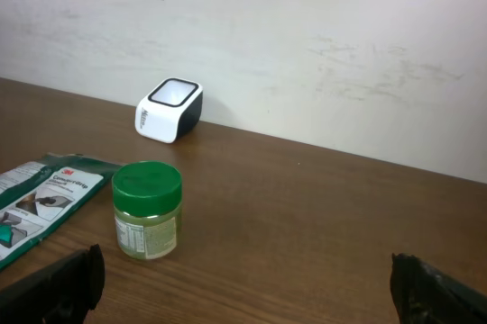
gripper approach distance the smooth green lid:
17.8 cm
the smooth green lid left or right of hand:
left
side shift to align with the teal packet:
left 25.0 cm
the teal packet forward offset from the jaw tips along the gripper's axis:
19.0 cm
